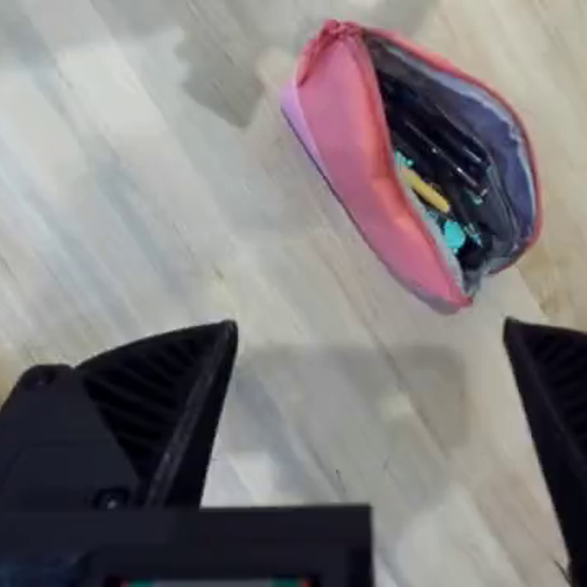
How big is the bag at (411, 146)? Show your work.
Real size ≈ 21.7 cm
Endpoints: (312, 41), (516, 259)
Size in pixels = √((516 - 312)² + (259 - 41)²) = 299 px
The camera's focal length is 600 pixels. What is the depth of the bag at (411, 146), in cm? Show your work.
Distance from the camera = focal length · real size / size in pixels = 600 · 21.7 / 299 = 43.5 cm
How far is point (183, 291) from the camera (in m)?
0.465
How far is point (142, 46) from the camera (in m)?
0.465
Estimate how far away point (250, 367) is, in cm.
47.1
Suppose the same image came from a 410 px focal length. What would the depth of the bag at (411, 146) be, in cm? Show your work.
Distance from the camera = focal length · real size / size in pixels = 410 · 21.7 / 299 = 29.8 cm
